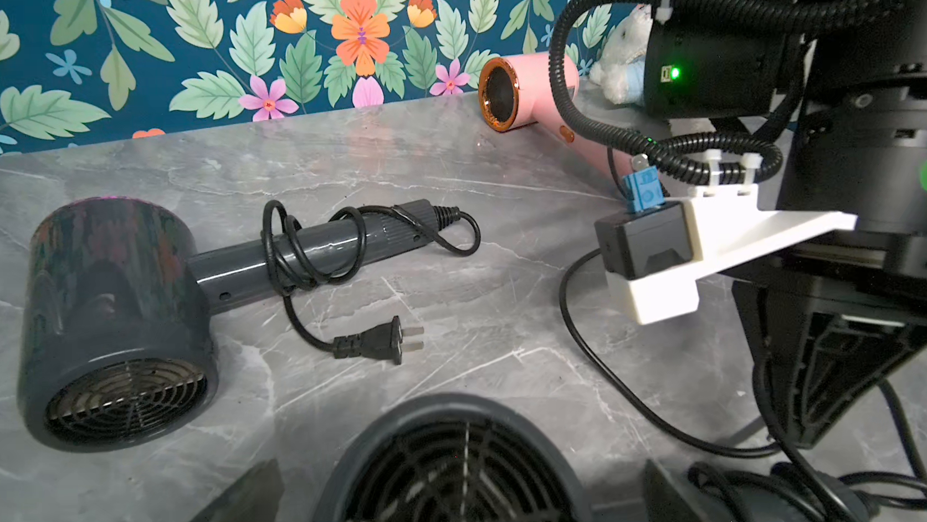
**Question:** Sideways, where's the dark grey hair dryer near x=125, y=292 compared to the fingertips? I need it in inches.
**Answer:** Looks like 6.4 inches to the left.

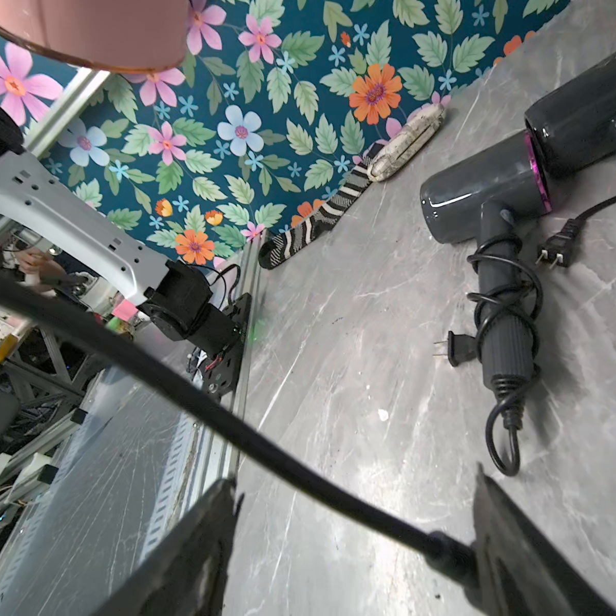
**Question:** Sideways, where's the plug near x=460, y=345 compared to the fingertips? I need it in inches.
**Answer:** Looks like 4.0 inches to the right.

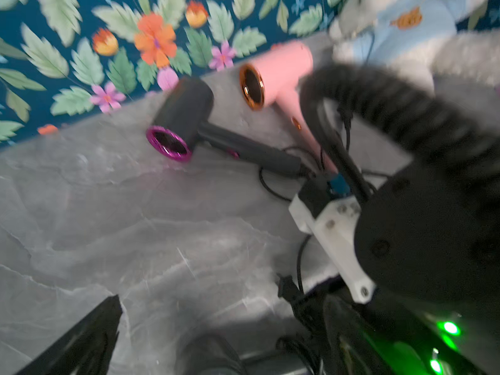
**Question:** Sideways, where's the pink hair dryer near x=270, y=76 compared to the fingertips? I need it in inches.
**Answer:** Looks like 2.8 inches to the right.

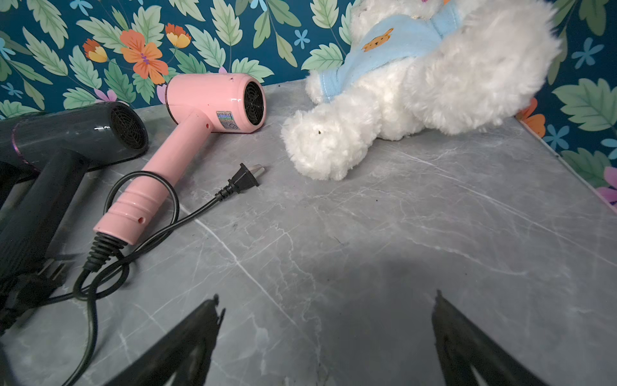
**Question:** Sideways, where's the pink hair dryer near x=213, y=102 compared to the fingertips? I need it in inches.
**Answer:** Looks like 5.3 inches to the left.

